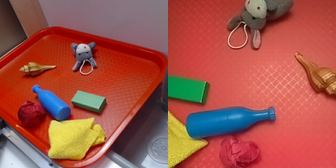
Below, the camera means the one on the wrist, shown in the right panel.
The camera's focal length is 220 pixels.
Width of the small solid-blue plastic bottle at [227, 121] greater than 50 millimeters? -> No
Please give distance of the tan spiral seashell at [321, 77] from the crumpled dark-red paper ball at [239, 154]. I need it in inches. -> 6.0 inches
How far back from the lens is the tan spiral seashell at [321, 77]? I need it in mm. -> 300 millimeters
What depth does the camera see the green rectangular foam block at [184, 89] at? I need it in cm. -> 31.3 centimeters
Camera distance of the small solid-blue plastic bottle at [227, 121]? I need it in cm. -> 29.2 centimeters
